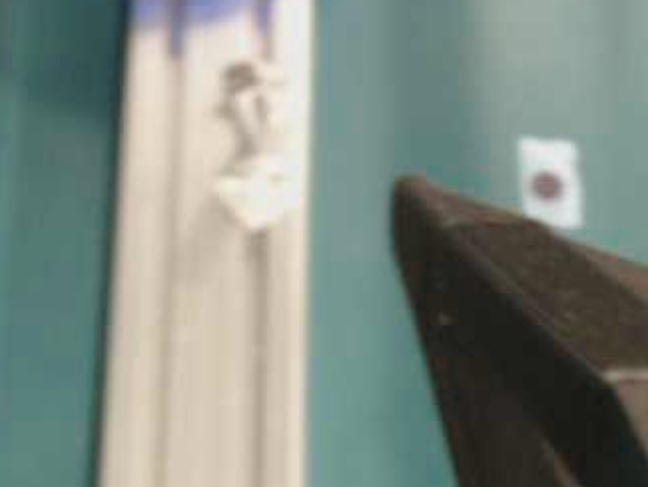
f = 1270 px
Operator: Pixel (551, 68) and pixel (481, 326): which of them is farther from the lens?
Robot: Pixel (551, 68)
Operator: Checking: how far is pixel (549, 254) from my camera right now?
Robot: 131 millimetres
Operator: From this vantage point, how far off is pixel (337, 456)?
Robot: 416 millimetres
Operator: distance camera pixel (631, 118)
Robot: 446 millimetres
